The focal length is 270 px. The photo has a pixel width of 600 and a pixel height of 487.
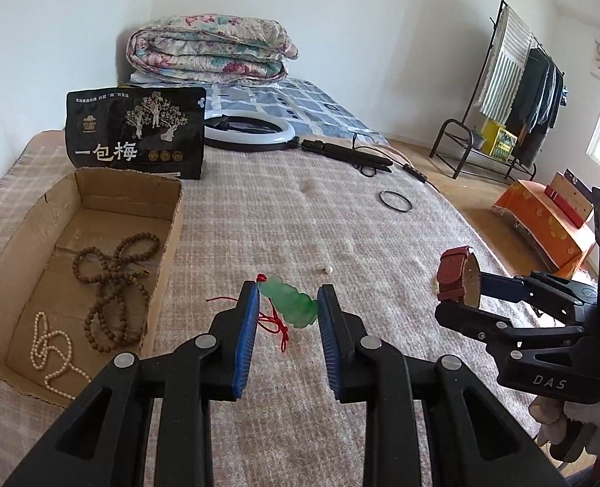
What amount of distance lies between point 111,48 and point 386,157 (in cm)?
107.6

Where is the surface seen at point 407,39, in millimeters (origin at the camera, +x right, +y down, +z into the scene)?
(792, -1408, 1390)

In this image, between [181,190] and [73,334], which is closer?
[73,334]

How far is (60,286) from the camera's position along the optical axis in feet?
0.648

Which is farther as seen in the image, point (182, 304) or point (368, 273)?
point (368, 273)

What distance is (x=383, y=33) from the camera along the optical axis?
4.420 ft

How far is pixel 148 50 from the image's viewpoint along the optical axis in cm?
75.4

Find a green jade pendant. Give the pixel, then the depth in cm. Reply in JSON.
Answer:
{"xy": [289, 306], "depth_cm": 12.2}

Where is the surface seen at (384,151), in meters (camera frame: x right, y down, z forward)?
(0.243, -0.256, 0.709)

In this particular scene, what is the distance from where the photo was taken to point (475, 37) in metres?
1.382

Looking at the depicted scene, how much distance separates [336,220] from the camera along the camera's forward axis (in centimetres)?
40.5

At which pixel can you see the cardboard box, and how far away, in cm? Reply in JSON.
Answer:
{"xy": [134, 253], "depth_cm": 25.9}

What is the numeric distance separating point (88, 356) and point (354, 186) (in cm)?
48.9

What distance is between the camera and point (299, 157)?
1.761 ft

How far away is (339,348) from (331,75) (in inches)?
72.23

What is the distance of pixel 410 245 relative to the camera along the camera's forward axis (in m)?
0.403

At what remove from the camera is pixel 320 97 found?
1.147 m

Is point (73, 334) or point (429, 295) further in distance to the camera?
point (429, 295)

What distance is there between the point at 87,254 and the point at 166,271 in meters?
0.113
